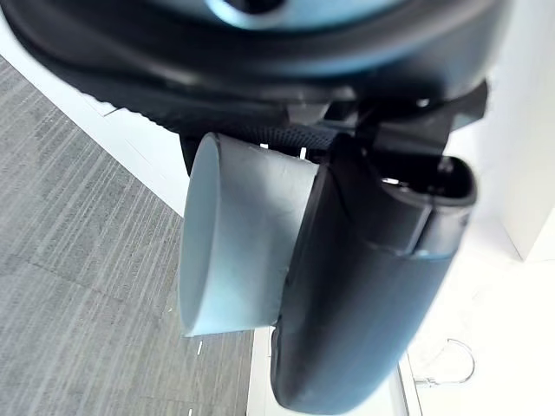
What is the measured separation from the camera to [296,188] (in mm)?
94

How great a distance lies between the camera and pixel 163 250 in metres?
0.994

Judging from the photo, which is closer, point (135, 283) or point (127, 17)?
point (127, 17)

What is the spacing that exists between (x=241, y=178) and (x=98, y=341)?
0.883 meters

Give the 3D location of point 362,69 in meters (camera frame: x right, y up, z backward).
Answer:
(0.013, 0.025, -0.045)

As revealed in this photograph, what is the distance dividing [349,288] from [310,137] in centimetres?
6.5

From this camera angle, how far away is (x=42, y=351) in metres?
0.604

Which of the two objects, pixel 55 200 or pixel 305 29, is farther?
pixel 55 200

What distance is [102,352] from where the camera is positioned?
72.1 cm

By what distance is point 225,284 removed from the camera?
8.2 centimetres

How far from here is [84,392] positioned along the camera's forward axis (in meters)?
0.658

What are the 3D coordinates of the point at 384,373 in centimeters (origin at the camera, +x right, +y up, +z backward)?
(2.6, -4.3, -7.3)

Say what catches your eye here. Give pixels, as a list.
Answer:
- cup (239,238)

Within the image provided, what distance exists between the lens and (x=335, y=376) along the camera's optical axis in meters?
0.071

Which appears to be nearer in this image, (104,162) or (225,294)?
(225,294)

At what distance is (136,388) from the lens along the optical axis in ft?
2.549

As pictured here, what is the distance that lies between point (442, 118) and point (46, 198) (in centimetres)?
92.4

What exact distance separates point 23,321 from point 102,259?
9.08 inches
